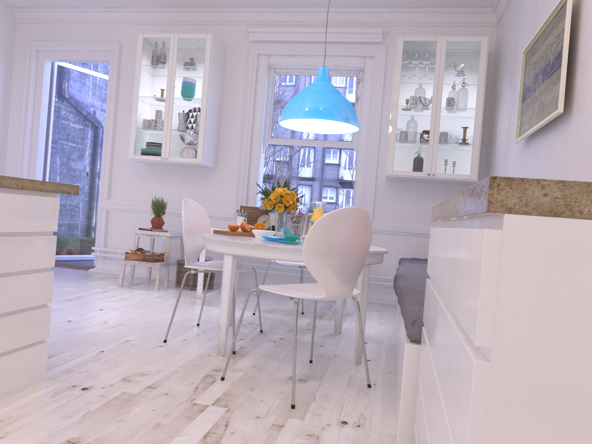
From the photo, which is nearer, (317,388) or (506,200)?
(506,200)

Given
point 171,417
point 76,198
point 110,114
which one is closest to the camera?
point 171,417

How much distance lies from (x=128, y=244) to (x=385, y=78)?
329 centimetres

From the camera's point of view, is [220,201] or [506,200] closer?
[506,200]

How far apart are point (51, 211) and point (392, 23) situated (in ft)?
13.4

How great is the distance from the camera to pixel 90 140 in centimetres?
661

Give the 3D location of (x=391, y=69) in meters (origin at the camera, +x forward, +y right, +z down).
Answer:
(5.16, 0.96, -1.54)

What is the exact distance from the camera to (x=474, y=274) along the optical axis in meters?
0.69

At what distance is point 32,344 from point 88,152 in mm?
4905

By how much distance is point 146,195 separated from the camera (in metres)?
5.66

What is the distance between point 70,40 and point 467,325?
6267 millimetres

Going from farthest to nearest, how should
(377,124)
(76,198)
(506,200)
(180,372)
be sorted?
(76,198), (377,124), (180,372), (506,200)

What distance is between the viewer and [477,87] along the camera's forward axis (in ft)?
15.2

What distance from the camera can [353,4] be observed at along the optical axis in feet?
16.7

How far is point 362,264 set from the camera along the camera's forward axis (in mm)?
2361

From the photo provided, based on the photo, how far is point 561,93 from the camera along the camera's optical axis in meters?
2.52

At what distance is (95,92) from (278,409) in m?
5.74

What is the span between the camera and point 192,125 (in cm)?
514

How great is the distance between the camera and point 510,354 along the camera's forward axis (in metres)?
0.62

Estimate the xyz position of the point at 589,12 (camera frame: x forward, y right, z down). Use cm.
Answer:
(240, 138, -98)

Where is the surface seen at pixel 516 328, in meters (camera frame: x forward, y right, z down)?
(0.62, 0.27, 0.13)

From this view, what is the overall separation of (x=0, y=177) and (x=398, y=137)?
11.7 feet

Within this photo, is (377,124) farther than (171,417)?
Yes
